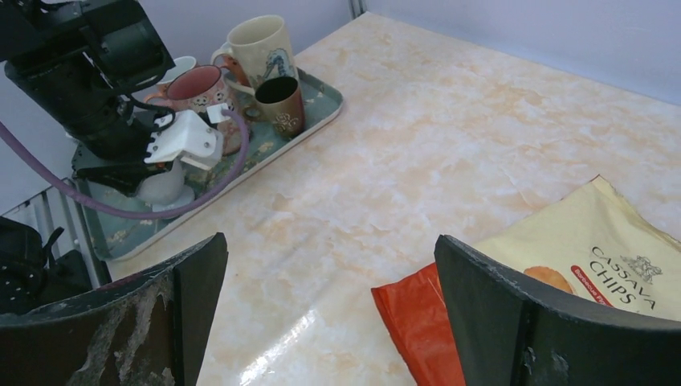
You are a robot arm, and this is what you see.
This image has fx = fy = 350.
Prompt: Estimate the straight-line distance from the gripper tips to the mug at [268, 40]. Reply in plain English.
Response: Around 44.3 cm to the mug at [268, 40].

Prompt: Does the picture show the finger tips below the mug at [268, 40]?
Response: Yes.

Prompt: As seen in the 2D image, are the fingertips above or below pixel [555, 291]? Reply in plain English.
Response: In the 2D image, the fingertips are above pixel [555, 291].

